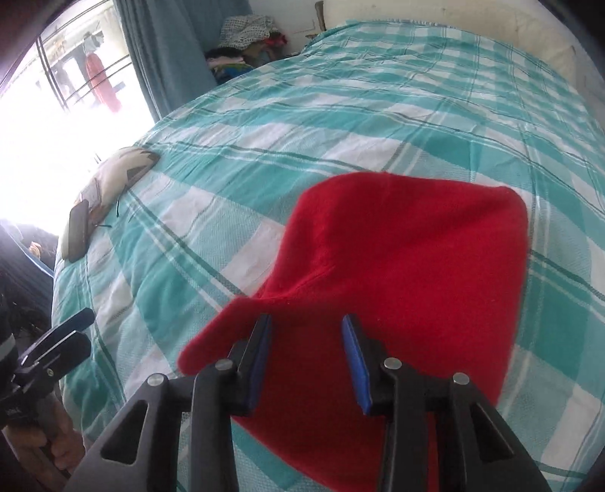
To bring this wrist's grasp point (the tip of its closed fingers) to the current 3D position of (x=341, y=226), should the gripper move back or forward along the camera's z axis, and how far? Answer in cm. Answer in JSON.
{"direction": "forward", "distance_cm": 3.3}

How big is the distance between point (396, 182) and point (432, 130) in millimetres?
182

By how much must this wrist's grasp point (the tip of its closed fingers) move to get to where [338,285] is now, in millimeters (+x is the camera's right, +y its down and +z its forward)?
(19, -21, 13)

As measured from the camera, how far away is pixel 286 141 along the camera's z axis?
30.8 cm

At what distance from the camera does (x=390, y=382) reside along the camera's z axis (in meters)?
0.069

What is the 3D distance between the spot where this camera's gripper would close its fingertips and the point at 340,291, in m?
0.029

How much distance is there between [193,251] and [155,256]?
0.229 ft

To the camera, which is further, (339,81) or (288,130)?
(339,81)

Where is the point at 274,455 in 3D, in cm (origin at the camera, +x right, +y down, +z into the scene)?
(-2.1, 13.1, 11.6)

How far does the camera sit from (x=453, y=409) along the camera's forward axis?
5.1 cm

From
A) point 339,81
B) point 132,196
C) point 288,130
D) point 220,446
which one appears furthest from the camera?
point 339,81

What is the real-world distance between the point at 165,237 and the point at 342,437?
0.983 ft

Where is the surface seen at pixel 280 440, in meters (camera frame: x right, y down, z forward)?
(-0.013, 0.097, 0.097)

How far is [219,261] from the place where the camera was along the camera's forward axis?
8.85 inches

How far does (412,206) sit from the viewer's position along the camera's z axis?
0.162m

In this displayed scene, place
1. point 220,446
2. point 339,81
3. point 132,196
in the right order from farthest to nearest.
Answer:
1. point 339,81
2. point 132,196
3. point 220,446

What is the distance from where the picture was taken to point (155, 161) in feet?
1.573

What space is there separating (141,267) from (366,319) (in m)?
0.285

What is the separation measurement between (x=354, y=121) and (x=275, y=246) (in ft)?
0.780

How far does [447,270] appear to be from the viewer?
131 mm

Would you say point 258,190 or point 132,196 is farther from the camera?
point 132,196

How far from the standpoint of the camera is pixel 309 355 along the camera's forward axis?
11.9 centimetres

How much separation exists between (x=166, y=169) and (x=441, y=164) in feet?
1.623

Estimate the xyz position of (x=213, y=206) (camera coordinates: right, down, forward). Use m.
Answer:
(-0.116, -0.068, 0.272)

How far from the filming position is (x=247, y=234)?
232 mm

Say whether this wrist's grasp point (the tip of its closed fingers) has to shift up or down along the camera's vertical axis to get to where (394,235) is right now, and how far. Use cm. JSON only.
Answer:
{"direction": "up", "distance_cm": 5.4}

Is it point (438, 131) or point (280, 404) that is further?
point (438, 131)
